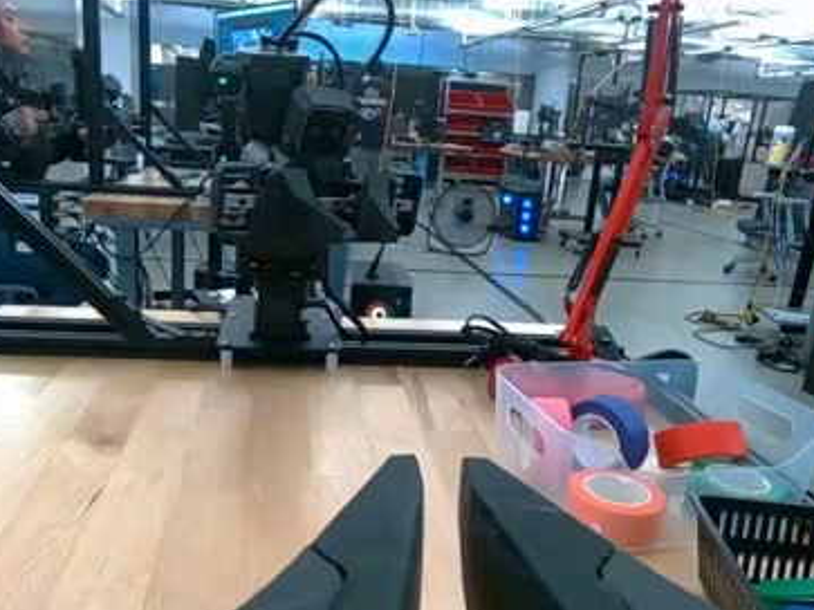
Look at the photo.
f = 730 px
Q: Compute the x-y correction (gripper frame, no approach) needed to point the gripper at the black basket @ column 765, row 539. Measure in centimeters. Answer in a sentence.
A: It's 21.5 centimeters to the right and 18.8 centimeters down in the gripper's frame.
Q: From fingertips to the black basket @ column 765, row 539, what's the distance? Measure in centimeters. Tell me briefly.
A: My estimate: 38.9 centimeters.
